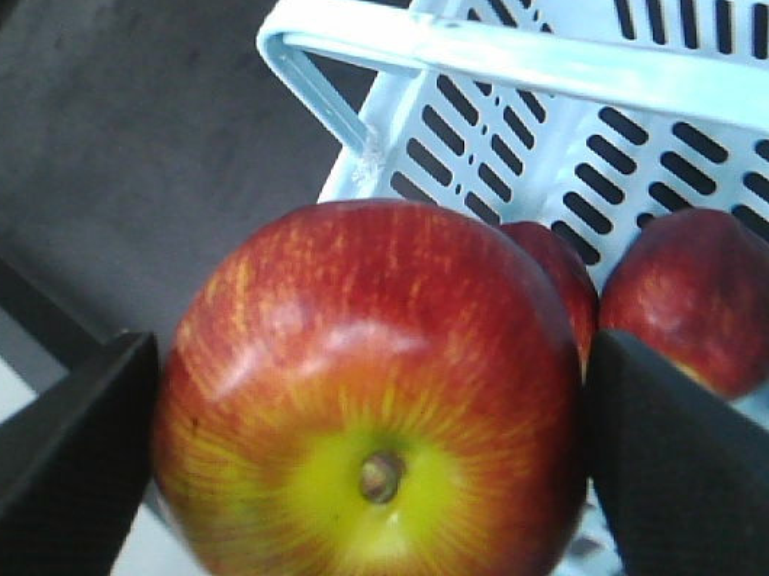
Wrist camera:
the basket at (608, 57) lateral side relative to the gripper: right
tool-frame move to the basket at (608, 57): 4.9 cm to the right, then 4.7 cm up, then 4.6 cm forward
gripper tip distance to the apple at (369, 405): 2.7 cm
